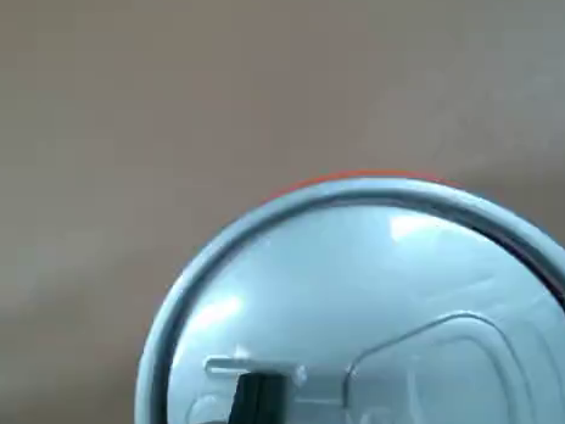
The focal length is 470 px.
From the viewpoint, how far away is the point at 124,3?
392mm

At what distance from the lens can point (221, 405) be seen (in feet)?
0.52

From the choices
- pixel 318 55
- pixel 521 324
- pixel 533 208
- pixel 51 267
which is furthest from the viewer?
pixel 51 267

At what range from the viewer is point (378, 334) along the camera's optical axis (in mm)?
155

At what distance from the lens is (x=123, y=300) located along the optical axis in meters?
0.38

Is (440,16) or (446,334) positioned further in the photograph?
(440,16)

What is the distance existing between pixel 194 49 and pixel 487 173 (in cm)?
24.6

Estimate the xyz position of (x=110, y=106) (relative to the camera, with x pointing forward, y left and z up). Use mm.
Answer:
(391, 141, 86)

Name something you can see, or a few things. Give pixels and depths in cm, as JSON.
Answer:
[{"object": "grey lid", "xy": [410, 338], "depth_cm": 15.4}]

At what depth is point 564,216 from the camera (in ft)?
1.09

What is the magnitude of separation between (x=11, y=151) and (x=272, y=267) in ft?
1.11

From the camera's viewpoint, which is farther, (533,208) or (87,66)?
(87,66)

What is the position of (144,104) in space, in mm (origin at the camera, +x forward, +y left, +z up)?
(386, 112, 87)

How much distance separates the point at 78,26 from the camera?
398 millimetres

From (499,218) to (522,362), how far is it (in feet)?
0.15

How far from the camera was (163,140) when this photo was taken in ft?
1.25

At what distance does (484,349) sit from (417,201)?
5.3cm

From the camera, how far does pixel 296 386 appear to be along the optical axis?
0.511 feet
